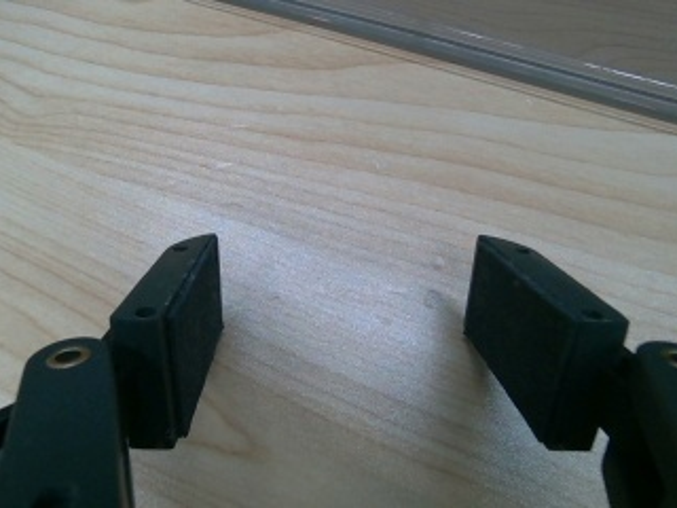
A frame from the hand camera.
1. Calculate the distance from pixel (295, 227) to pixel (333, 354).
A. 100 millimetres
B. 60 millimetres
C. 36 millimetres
C. 36 millimetres
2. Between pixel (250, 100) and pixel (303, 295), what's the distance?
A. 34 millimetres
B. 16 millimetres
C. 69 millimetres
C. 69 millimetres
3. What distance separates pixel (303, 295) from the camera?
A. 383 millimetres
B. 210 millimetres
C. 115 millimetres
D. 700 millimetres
C. 115 millimetres
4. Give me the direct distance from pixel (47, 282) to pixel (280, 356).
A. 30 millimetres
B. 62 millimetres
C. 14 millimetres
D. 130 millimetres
B. 62 millimetres
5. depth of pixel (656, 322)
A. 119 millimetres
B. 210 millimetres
A. 119 millimetres
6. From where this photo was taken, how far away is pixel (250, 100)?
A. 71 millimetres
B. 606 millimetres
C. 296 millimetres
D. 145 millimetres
D. 145 millimetres
